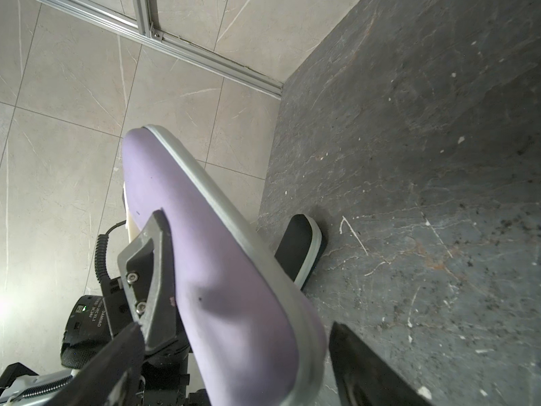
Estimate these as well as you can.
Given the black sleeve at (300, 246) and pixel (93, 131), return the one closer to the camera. The black sleeve at (300, 246).
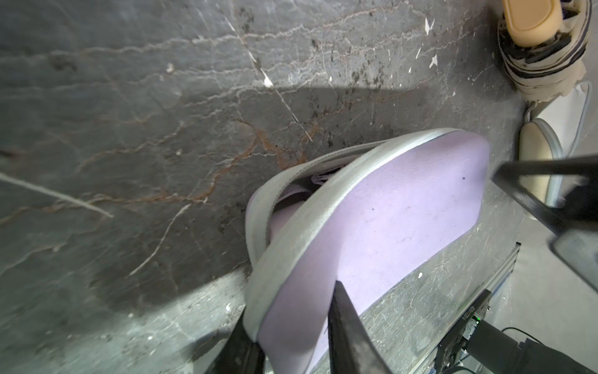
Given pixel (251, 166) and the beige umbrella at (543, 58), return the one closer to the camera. Pixel (251, 166).
